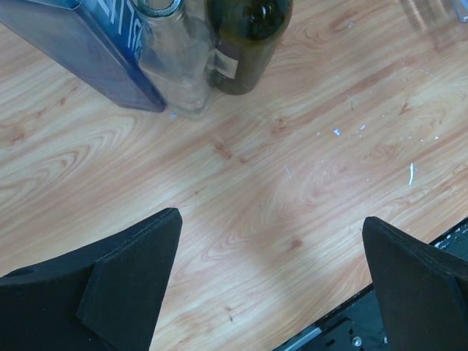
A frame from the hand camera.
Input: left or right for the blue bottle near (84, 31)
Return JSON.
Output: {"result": "left"}
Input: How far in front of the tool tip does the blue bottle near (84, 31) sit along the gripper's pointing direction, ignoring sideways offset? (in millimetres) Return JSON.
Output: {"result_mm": 96}
